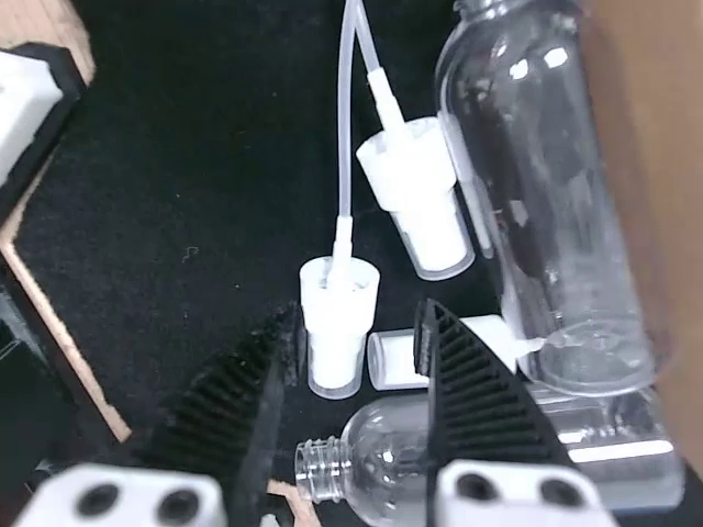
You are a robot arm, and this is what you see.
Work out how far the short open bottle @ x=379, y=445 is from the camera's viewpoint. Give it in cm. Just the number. 15.0
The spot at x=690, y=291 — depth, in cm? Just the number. 12.4
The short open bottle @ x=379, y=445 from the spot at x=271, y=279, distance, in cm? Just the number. 6.1
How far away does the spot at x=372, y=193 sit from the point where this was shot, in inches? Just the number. 5.8
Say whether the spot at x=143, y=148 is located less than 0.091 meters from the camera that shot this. No.
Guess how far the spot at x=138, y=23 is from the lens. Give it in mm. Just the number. 135
